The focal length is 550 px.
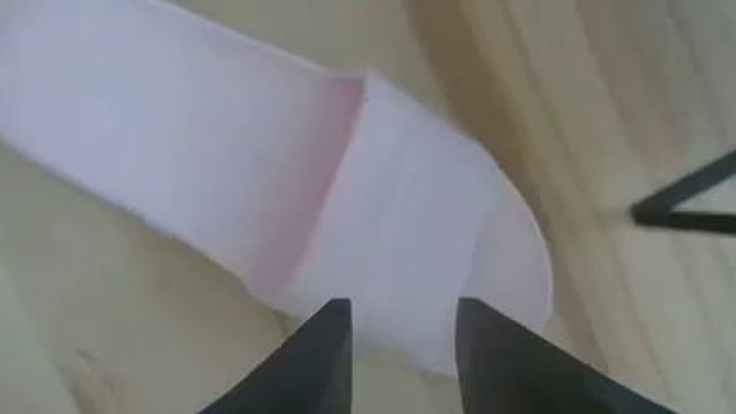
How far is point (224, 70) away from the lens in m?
0.24

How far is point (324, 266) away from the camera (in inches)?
8.22

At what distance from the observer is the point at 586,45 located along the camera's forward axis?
0.934 ft

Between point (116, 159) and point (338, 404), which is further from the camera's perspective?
point (116, 159)

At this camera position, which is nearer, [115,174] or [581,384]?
[581,384]

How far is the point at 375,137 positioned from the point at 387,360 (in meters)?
0.12

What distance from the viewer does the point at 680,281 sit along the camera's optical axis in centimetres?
29.7

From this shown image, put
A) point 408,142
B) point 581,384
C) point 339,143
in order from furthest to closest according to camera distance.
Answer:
point 339,143 → point 408,142 → point 581,384

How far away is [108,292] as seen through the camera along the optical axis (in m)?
0.23

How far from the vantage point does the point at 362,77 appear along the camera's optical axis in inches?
9.81

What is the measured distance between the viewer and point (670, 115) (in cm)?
29.6

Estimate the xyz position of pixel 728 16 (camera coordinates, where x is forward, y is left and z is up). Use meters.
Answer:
(0.305, -0.197, 0.104)

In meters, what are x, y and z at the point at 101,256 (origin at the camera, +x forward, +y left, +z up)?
(0.231, 0.113, -0.021)

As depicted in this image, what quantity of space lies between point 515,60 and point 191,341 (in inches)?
8.02

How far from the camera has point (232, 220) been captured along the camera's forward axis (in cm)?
24.2

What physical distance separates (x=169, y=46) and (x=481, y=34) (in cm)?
14.5

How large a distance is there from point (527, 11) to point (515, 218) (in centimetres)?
10.4

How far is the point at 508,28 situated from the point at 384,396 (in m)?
0.19

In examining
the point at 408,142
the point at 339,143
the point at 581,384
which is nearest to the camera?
the point at 581,384

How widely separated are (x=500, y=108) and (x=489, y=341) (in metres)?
0.20

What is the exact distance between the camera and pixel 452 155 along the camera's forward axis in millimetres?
230

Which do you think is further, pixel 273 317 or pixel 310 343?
pixel 273 317

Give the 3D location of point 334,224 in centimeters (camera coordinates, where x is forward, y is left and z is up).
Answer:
(20.7, 1.3, -0.6)
